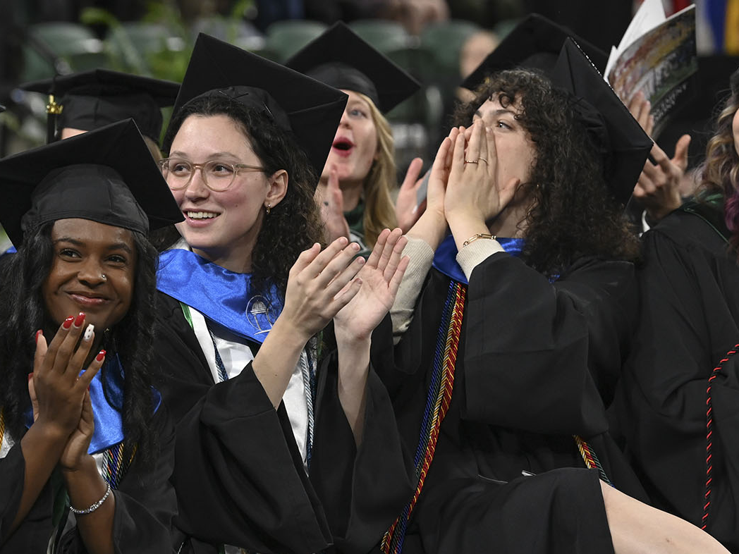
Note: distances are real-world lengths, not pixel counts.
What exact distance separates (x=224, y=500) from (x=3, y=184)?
85cm

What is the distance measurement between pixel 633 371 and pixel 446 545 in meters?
0.98

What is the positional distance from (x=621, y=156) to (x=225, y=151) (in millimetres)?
1304

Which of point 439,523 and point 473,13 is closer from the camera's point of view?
point 439,523

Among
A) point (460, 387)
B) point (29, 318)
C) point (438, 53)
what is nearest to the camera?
point (29, 318)

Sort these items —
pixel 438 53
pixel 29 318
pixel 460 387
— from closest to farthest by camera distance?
pixel 29 318
pixel 460 387
pixel 438 53

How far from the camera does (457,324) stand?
7.28 m

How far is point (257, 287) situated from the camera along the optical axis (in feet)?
23.0

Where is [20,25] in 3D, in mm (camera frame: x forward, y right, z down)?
(18890, -2251, -1623)

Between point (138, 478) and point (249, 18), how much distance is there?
1451 cm

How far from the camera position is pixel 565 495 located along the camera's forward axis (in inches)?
258

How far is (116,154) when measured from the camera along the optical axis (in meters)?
6.40

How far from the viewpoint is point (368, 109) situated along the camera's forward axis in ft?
30.4

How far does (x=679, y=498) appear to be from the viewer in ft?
24.1

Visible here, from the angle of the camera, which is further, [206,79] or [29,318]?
[206,79]

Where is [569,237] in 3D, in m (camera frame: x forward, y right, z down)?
(7.68, 0.53, -0.10)

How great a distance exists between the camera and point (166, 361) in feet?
22.1

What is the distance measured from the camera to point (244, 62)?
7.39 metres

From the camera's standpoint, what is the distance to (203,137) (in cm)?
702

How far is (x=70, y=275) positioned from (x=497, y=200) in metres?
1.71

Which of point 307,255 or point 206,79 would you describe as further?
point 206,79

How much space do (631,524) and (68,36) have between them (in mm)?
12170

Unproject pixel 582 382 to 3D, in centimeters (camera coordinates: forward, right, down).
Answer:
(695, 51, 25)
